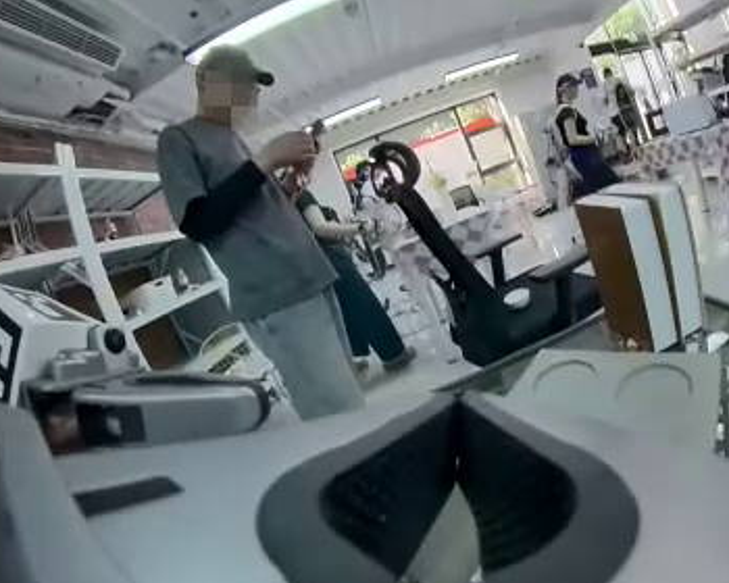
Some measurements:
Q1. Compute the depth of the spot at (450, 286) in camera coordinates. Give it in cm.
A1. about 103.2cm

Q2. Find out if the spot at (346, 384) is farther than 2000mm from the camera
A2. no

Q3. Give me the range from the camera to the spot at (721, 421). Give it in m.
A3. about 0.186m

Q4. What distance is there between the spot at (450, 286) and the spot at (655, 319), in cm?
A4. about 75.3cm

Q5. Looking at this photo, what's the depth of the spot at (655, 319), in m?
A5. about 0.286m

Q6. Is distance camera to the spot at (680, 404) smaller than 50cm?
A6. yes

